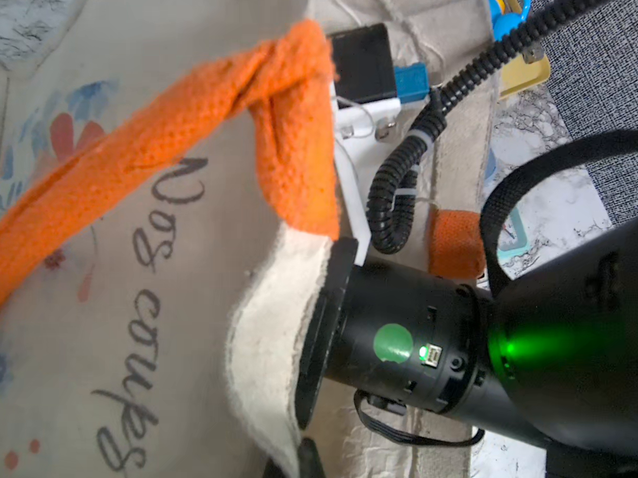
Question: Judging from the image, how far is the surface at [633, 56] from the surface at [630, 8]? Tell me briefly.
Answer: Somewhere around 6.0 centimeters.

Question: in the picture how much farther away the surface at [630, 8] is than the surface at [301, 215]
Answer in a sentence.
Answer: The surface at [630, 8] is farther by 47.6 centimeters.

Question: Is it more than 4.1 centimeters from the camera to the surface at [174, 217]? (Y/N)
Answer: Y

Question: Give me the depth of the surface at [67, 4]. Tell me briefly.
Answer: 28.9 centimeters.

